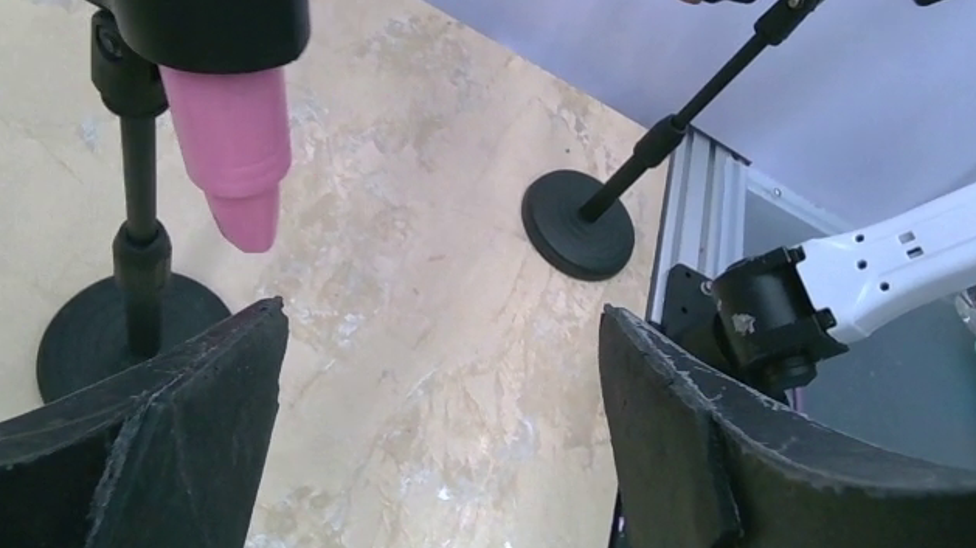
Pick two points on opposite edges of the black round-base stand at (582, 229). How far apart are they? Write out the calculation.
Physical size ≈ 10.7 cm
Edge pixels: (534, 182), (621, 268)
Apparent size = √((621 - 534)² + (268 - 182)²) = 122 px
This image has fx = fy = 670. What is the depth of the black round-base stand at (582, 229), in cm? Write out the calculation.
Distance from the camera = focal length × physical size / apparent size = 670 × 10.7 / 122 = 58.8 cm
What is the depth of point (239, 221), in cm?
22.3
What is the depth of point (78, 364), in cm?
37.6
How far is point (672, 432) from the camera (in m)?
0.096
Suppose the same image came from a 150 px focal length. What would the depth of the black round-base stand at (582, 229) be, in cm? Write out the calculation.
Distance from the camera = focal length × physical size / apparent size = 150 × 10.7 / 122 = 13.2 cm
